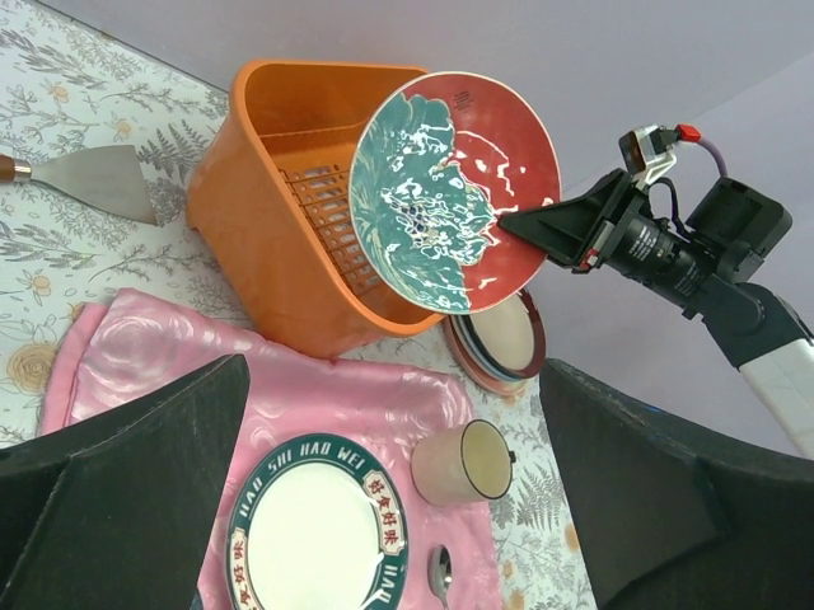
which is tinier in reality, the teal floral plate at x=453, y=153 or the cream mug at x=459, y=464?
Answer:
cream mug
the move from the cream mug at x=459, y=464 to the teal floral plate at x=453, y=153 in camera left/right, up/down, forward/back? (Unit: millimeters) Count right and down and forward as positive.
Answer:
(-15, -310, -70)
